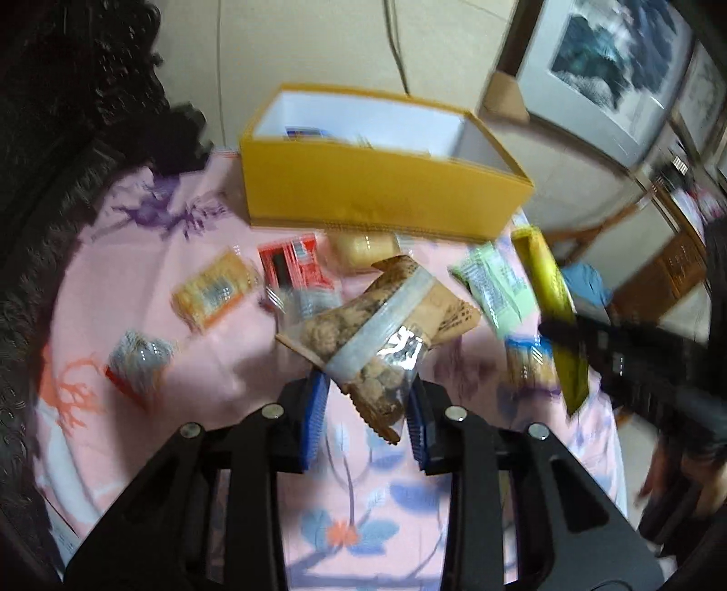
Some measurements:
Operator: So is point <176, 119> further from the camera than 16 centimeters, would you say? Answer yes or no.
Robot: Yes.
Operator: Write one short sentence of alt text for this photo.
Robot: A robotic gripper holds a snack packet above a table scattered with other packets, with an open box behind them.
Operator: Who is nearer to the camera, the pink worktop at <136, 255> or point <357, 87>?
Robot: The pink worktop at <136, 255>.
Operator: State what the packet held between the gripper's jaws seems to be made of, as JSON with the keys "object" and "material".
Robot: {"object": "packet held by the gripper", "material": "brown paper-like material with a clear plastic window"}
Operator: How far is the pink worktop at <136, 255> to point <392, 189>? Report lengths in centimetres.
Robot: Around 31.5 centimeters.
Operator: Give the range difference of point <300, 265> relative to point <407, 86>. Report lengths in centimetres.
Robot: Around -12.3 centimeters.
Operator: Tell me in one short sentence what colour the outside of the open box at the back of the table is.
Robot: The outside of the box is yellow.
